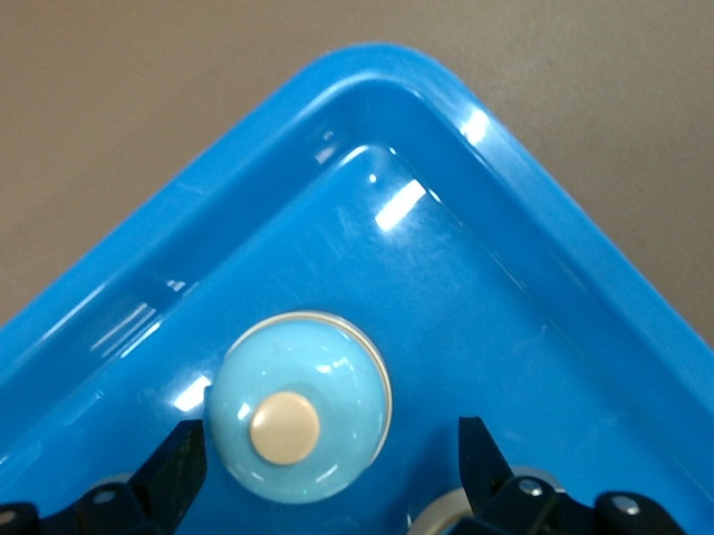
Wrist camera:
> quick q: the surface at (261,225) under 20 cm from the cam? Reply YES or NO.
YES
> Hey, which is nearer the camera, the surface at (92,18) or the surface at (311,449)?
surface at (311,449)
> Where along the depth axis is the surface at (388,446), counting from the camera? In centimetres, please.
16.6
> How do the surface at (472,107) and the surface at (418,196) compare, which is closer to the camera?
surface at (472,107)
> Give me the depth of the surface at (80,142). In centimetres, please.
17.5
